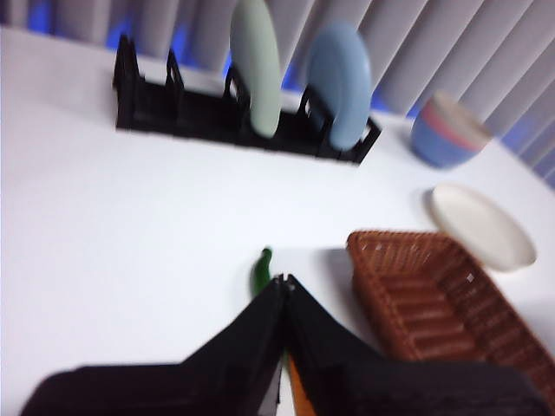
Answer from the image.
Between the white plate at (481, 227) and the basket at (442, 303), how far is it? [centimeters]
About 29.1 cm
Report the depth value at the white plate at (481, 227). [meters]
About 0.718 m
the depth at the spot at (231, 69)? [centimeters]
About 62.5 cm
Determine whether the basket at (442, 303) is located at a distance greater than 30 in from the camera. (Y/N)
N
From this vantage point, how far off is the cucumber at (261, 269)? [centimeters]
About 42.1 cm
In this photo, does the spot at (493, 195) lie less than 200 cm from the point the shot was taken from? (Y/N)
Y
